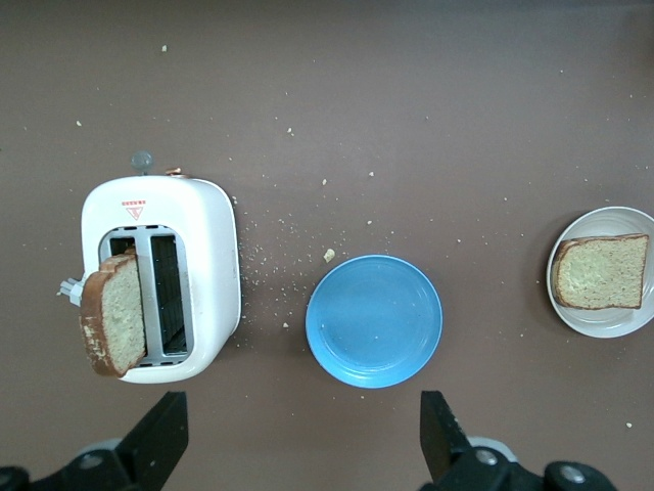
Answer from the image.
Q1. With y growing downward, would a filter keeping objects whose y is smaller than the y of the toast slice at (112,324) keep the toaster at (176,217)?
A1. Yes

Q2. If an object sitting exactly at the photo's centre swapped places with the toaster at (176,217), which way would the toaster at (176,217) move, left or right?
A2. Right

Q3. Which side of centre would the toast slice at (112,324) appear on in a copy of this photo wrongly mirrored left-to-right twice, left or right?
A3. Left

